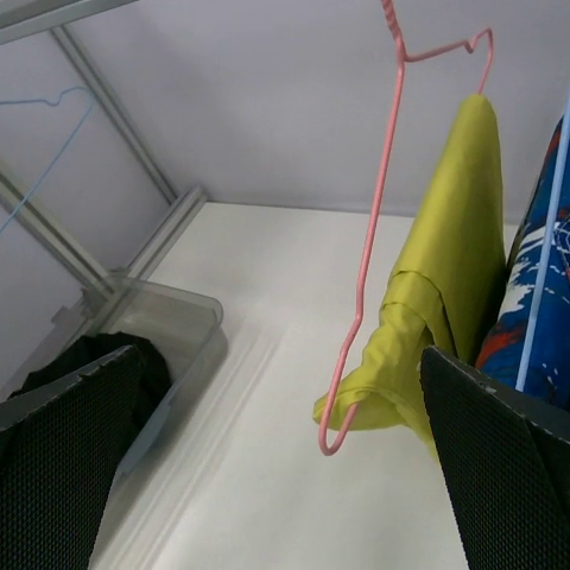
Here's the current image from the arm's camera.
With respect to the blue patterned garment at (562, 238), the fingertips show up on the left side of the frame.
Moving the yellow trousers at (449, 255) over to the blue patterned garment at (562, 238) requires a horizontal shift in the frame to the right.
